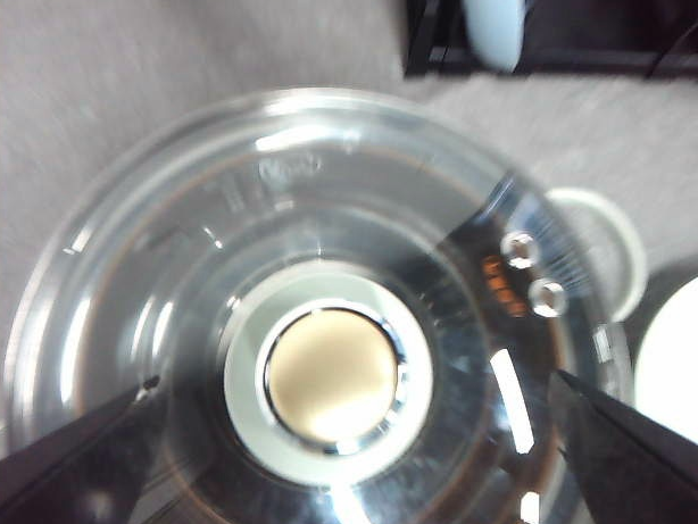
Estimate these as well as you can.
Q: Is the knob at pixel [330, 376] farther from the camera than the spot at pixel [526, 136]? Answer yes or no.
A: No
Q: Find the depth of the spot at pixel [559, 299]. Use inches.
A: About 9.0 inches
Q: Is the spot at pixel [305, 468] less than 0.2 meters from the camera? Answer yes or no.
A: Yes
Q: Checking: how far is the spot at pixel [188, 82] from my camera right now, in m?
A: About 0.379 meters
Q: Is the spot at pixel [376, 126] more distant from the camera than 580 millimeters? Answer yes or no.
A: No
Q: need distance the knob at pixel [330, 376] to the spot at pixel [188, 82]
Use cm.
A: About 30.0 centimeters
